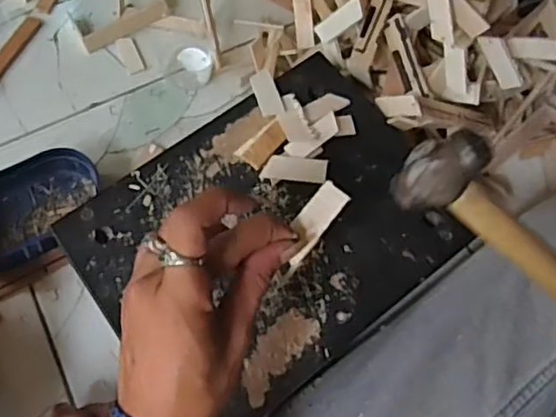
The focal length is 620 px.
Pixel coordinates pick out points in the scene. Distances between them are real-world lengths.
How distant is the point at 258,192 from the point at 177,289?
0.193 m

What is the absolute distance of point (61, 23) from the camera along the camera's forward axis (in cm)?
67.2

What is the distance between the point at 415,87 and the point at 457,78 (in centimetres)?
3.5

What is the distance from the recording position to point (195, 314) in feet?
1.056

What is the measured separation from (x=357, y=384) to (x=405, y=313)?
63 millimetres

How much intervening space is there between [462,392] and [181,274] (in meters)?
0.226

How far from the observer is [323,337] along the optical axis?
475 millimetres

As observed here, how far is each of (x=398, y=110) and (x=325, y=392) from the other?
0.755 ft

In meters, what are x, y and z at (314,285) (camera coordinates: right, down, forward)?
(0.025, 0.055, 0.484)

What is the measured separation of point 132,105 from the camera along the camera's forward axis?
2.154 feet

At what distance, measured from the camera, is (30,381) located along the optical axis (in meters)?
0.564

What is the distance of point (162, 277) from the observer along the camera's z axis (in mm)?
326

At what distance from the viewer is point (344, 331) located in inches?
18.86

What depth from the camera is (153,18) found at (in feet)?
2.241

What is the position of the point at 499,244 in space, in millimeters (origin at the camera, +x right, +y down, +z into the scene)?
(97, 14, 297)

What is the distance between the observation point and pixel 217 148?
1.666ft

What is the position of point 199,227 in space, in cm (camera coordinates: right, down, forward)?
(-4.1, 0.8, 31.9)

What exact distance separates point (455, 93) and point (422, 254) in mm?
158
